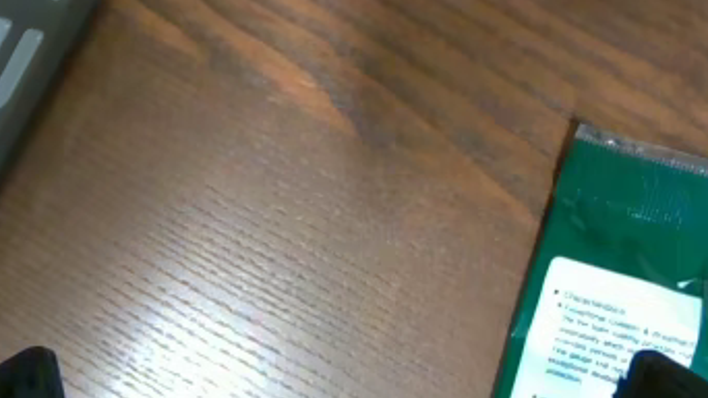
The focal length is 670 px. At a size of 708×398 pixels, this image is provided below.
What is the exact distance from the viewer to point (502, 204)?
234 mm

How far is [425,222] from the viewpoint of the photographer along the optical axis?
0.235 metres

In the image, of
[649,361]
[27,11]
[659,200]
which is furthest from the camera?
[659,200]

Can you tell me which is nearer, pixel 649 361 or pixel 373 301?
pixel 649 361

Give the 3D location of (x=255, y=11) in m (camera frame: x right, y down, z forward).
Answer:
(-0.035, -0.066, 0.232)

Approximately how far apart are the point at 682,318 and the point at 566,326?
36 millimetres

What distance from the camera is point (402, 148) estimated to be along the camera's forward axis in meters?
0.234

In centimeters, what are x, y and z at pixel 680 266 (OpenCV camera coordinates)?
(10.6, 2.2, 22.2)

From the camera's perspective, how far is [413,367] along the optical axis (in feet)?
0.777

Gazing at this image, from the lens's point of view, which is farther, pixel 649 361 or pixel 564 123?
pixel 564 123

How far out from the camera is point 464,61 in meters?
0.232

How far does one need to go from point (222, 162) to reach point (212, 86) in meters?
0.027

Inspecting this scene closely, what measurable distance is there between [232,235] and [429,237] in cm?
6.8

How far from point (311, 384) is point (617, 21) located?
164mm

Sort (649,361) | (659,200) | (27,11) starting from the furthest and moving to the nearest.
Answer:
(659,200), (27,11), (649,361)

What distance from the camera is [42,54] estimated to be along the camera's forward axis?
8.00 inches

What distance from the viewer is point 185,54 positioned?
23.3 cm

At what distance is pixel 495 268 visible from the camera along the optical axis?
23.5 cm

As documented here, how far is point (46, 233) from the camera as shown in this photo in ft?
0.777

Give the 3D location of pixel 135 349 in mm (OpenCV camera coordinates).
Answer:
(-77, 53, 238)

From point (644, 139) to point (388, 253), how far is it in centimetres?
9.6
